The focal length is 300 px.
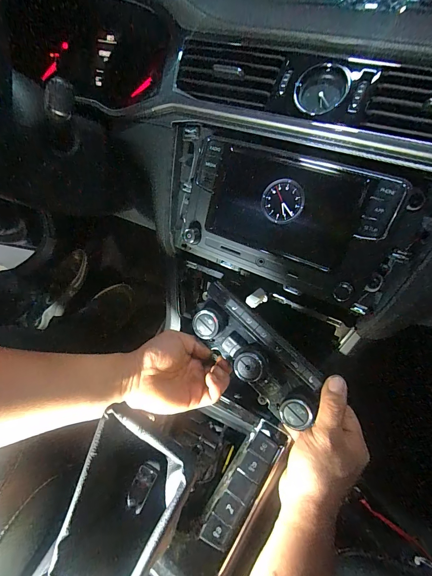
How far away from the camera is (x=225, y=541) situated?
32.0 cm

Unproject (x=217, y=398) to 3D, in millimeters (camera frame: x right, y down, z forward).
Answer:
(1, 133, 365)

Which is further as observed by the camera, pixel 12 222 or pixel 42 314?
pixel 12 222

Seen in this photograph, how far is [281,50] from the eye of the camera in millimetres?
301

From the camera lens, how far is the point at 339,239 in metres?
0.295

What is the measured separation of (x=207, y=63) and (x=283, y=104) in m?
0.105

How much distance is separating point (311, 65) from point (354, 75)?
0.043 metres

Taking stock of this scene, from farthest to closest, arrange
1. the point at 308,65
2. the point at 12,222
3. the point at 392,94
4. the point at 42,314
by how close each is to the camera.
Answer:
the point at 12,222
the point at 42,314
the point at 308,65
the point at 392,94

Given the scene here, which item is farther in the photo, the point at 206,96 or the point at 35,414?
the point at 206,96

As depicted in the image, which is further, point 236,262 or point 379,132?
point 236,262

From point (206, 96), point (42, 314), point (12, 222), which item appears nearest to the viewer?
point (206, 96)

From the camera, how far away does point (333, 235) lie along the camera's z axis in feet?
0.974

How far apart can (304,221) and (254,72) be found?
0.162 meters

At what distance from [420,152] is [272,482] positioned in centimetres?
37.2

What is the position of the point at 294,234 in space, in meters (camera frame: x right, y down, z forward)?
(0.081, -0.056, 0.313)

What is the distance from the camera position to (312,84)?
29.7 cm

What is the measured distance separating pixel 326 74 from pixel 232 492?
1.482 ft

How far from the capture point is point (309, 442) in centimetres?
30.2

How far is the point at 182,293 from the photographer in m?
0.449

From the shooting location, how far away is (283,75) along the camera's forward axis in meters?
0.299

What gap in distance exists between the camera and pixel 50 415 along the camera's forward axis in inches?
11.41

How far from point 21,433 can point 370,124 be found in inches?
16.87

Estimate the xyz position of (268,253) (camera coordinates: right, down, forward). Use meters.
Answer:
(0.057, -0.037, 0.326)
